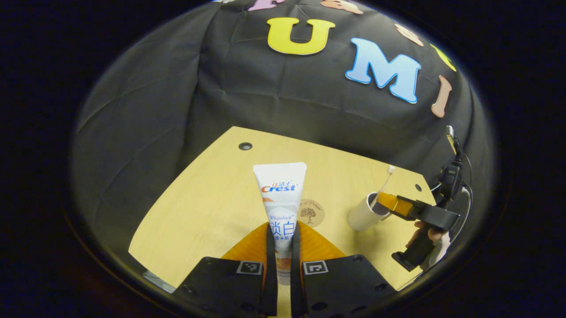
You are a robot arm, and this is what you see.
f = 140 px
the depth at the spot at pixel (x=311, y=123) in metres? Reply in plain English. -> The depth at the spot at pixel (x=311, y=123) is 0.741 metres.
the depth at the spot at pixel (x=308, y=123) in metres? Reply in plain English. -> The depth at the spot at pixel (x=308, y=123) is 0.752 metres.
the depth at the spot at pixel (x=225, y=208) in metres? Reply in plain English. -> The depth at the spot at pixel (x=225, y=208) is 0.342 metres.
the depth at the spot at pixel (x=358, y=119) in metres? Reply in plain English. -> The depth at the spot at pixel (x=358, y=119) is 0.644 metres.
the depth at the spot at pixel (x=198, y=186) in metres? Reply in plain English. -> The depth at the spot at pixel (x=198, y=186) is 0.376 metres.
